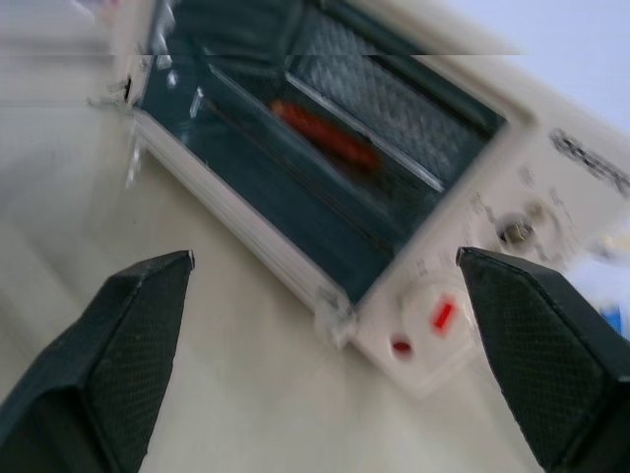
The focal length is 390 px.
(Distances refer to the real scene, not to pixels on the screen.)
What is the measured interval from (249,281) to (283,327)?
48 mm

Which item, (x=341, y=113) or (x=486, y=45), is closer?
(x=486, y=45)

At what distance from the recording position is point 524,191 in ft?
0.628

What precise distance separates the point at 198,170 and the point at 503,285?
241mm

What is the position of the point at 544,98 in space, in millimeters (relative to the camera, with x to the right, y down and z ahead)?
(107, -63, 176)

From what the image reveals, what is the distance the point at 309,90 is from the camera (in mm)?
438

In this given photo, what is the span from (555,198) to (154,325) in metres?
0.188

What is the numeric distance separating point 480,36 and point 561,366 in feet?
0.548

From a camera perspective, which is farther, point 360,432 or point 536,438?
point 360,432

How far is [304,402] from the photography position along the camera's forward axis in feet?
0.804

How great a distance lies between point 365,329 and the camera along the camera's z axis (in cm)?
26.1

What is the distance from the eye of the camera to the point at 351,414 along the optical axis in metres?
0.250

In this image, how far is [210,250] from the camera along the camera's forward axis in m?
0.316

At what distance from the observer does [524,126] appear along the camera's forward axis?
187 millimetres

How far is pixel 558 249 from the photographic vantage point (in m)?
0.190

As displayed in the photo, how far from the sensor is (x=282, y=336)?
0.913ft

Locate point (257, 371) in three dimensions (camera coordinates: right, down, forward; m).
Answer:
(-0.034, 0.088, 0.249)

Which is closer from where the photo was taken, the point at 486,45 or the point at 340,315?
the point at 486,45

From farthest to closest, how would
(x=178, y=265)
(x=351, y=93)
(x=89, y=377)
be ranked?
(x=351, y=93)
(x=178, y=265)
(x=89, y=377)

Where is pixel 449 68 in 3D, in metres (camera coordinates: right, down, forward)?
(0.071, -0.085, 0.196)

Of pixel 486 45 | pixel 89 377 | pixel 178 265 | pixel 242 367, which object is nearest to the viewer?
pixel 89 377

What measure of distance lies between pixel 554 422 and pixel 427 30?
0.604ft

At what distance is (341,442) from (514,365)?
186mm
